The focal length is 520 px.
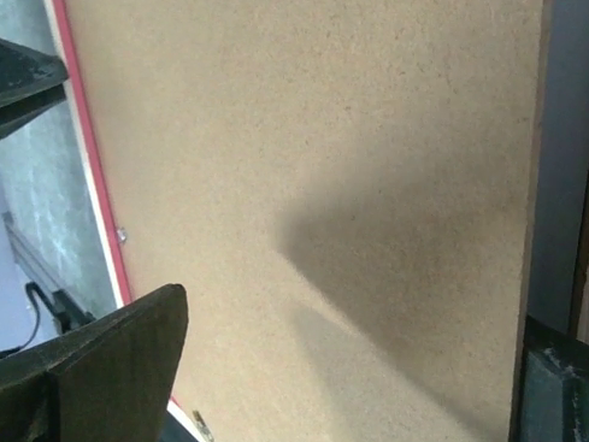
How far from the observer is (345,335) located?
0.145 m

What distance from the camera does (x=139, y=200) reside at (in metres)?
0.288

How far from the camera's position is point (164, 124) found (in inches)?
8.95

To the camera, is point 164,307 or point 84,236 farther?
point 84,236

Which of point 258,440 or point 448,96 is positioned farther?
point 258,440

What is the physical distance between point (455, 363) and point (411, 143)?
4.8 cm

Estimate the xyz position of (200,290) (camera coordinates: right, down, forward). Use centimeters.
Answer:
(-4.2, 3.2, 24.2)

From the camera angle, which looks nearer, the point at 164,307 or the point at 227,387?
the point at 164,307

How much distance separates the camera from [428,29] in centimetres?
9.4

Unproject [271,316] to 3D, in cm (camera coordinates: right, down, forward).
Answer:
(-0.8, 3.3, 18.3)

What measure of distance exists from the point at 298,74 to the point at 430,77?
46mm

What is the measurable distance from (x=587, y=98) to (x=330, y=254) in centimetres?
7.2

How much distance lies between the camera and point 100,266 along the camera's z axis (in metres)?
0.465

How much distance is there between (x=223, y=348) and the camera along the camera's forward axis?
0.236 meters

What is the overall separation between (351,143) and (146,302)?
0.062m

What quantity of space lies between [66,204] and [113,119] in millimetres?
226

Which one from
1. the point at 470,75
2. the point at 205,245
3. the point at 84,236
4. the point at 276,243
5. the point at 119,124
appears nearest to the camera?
the point at 470,75

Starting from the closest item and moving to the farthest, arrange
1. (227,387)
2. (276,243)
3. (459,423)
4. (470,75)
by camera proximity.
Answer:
(470,75) < (459,423) < (276,243) < (227,387)

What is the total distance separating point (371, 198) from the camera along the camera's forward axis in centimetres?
12.0

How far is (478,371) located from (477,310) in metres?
0.014

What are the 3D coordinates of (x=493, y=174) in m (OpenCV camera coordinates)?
(0.035, -0.008, 0.090)

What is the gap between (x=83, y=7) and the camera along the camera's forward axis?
0.940ft

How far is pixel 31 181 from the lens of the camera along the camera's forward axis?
56.6cm
